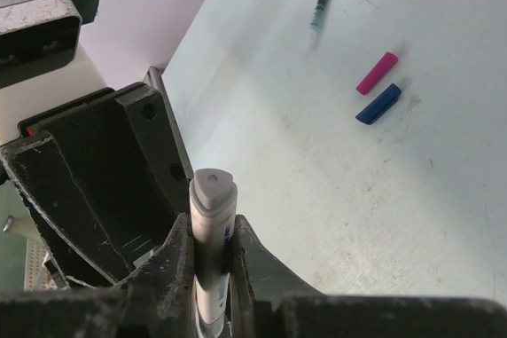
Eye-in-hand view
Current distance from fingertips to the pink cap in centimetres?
The gap between the jaw tips and the pink cap is about 26.0 centimetres.
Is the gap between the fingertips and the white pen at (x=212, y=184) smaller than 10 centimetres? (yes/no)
yes
